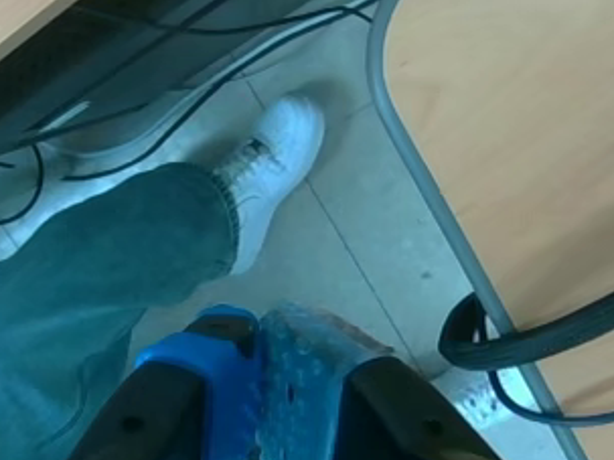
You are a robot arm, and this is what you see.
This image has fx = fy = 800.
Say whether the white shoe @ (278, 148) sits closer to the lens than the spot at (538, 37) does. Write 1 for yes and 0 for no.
0
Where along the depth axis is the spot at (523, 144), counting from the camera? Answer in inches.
15.2 in.
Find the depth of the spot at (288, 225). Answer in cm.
118.4 cm.
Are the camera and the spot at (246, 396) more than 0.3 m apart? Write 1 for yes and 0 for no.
0
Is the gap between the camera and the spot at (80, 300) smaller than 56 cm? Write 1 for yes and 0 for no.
0
